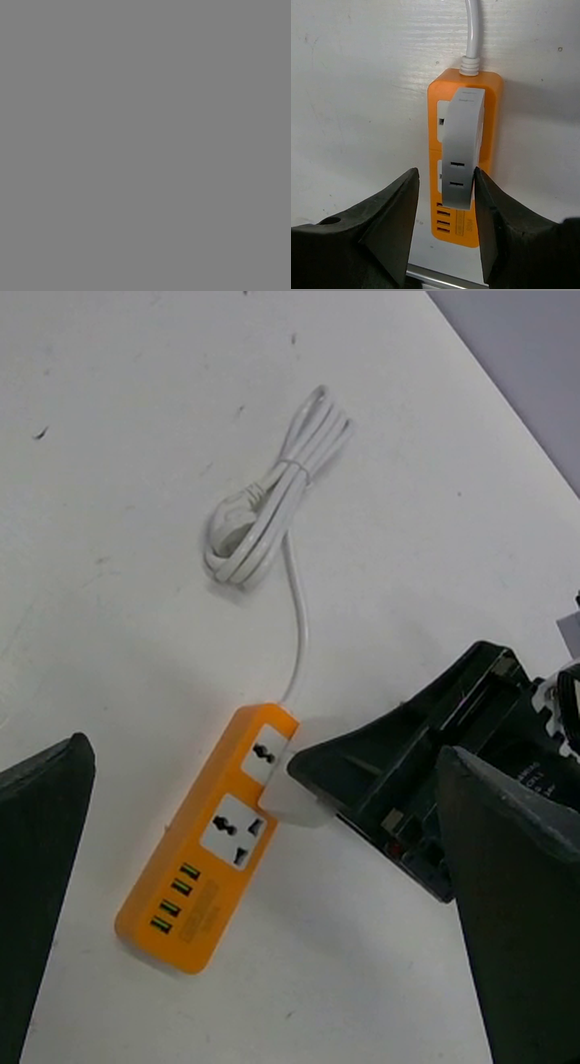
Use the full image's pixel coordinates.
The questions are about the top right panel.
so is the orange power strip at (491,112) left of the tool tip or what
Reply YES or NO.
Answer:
NO
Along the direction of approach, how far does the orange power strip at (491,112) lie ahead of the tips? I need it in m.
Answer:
Estimated 0.042 metres.
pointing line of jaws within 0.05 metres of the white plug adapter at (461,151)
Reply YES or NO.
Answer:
YES
